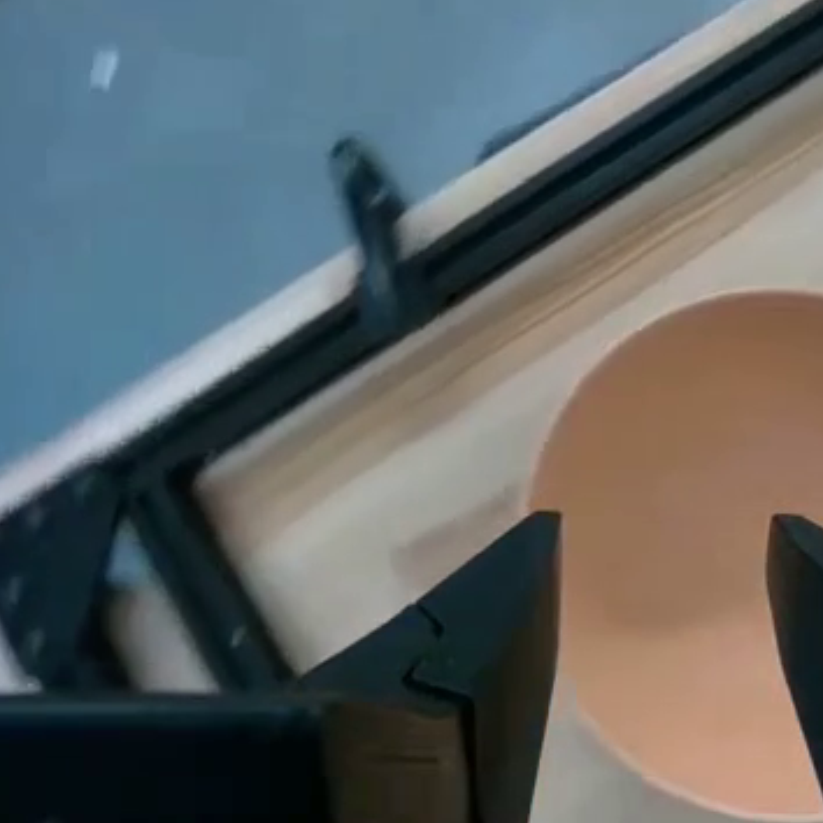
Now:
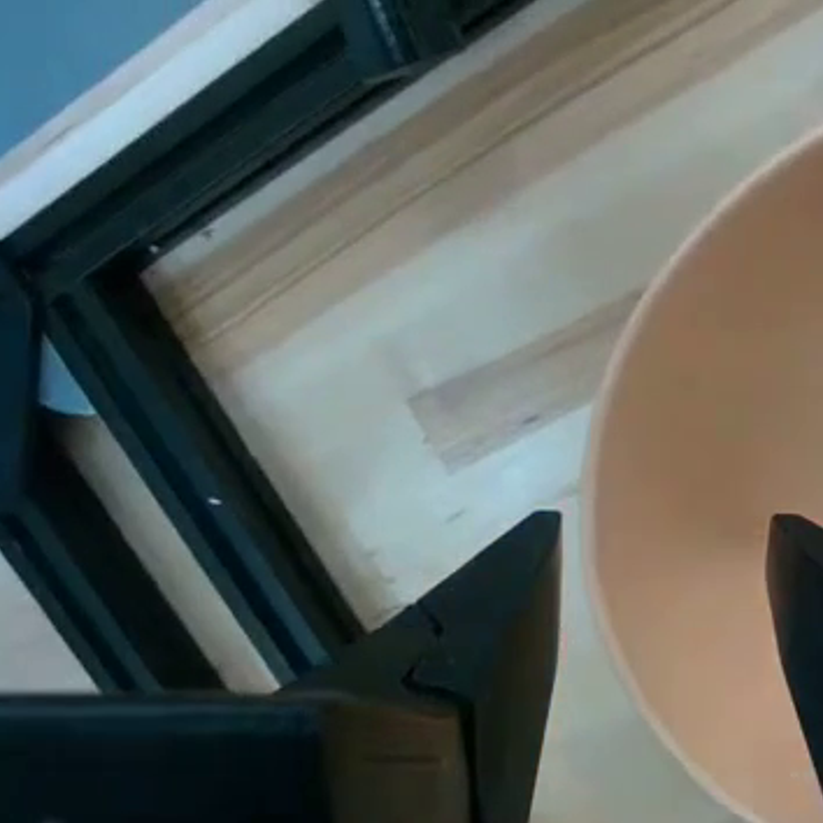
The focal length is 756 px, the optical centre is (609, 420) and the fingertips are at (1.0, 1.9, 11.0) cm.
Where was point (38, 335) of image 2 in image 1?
[118, 521]
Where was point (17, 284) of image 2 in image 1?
[110, 484]
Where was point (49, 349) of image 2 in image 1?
[124, 532]
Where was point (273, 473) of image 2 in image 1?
[282, 624]
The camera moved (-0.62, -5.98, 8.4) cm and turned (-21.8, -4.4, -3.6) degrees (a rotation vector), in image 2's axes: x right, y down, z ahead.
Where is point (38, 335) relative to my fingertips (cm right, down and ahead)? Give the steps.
Match in image 1: (118, 521)
Lens distortion: small
Without the rotation = (118, 521) rotated by (21.8, 4.4, 3.6) degrees = (188, 202)
Disparity in x = 188 - 38 = 150 px
Pixels from centre = 188 - 609 = -421 px
Depth = (focal length * move right - pixels from centre * move ahead) / disparity = (756 * (-0.62) - (-421) * 8.4) / 150 = (-468.72 - (-3536.4)) / 150 = 3067.68 / 150 = 20.5 cm
Right of the camera ~ -15.7 cm
Down from the camera ~ -2.3 cm
From the fingertips = (right, down, depth) - fingertips = (-15.7, -2.3, 20.5) - (1.0, 1.9, 11.0) = (-16.7, -4.2, 9.5) cm
Between the fingers? no
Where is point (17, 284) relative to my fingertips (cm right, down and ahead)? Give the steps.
Match in image 1: (110, 484)
Lens distortion: small
Without the rotation = (110, 484) rotated by (21.8, 4.4, 3.6) degrees = (174, 163)
Disparity in x = 174 - 17 = 157 px
Pixels from centre = 174 - 609 = -435 px
Depth = (focal length * move right - pixels from centre * move ahead) / disparity = (756 * (-0.62) - (-435) * 8.4) / 157 = (-468.72 - (-3654)) / 157 = 3185.28 / 157 = 20.3 cm
Right of the camera ~ -16.2 cm
Down from the camera ~ -3.7 cm
From the fingertips = (right, down, depth) - fingertips = (-16.2, -3.7, 20.3) - (1.0, 1.9, 11.0) = (-17.2, -5.6, 9.3) cm
Between the fingers? no
